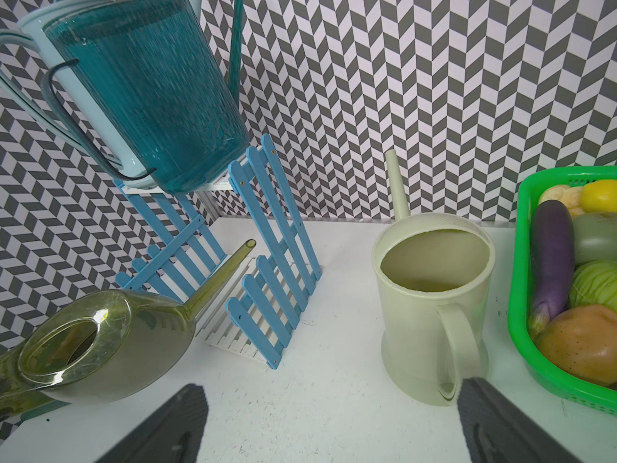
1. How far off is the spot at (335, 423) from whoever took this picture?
About 34.9 centimeters.
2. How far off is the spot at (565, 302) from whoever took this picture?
About 31.7 centimeters.
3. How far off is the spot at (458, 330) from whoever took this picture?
About 20.2 centimeters.
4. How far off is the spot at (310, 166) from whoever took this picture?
About 63.4 centimeters.
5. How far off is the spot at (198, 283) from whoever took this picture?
About 61.1 centimeters.
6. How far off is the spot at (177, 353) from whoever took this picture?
About 31.2 centimeters.
